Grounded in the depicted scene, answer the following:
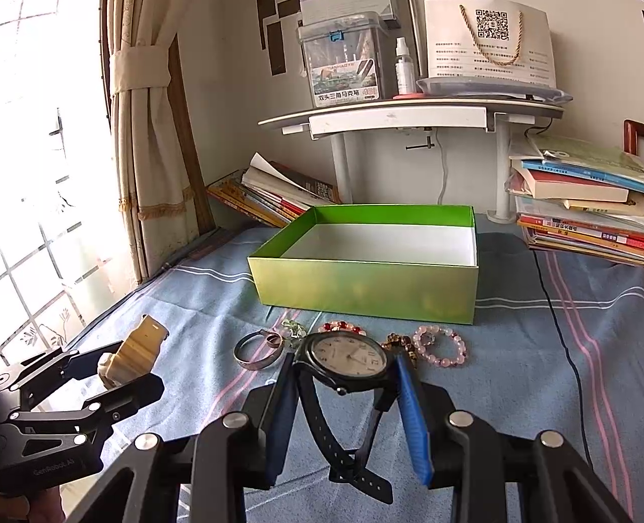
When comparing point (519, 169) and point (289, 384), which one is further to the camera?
point (519, 169)

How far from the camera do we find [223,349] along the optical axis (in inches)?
13.41

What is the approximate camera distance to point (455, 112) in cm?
33.2

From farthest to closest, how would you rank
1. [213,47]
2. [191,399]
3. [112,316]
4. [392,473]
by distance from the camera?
1. [213,47]
2. [112,316]
3. [191,399]
4. [392,473]

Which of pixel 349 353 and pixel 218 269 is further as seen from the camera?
pixel 218 269

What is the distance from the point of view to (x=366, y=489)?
0.095 metres

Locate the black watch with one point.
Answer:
(347,358)

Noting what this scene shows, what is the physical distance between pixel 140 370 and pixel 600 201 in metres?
0.563

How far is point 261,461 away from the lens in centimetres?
6.1

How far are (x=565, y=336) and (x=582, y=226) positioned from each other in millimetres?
223

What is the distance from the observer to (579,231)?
1.199ft

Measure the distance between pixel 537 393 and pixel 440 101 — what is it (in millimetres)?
354

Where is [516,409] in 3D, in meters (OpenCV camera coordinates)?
(0.160, 0.122, 0.199)

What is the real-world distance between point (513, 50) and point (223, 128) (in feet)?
2.226

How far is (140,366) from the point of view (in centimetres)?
15.7

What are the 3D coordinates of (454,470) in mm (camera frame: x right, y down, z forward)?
(30, 48, 54)

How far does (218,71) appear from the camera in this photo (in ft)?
2.203

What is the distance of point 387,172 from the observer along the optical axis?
2.263 feet
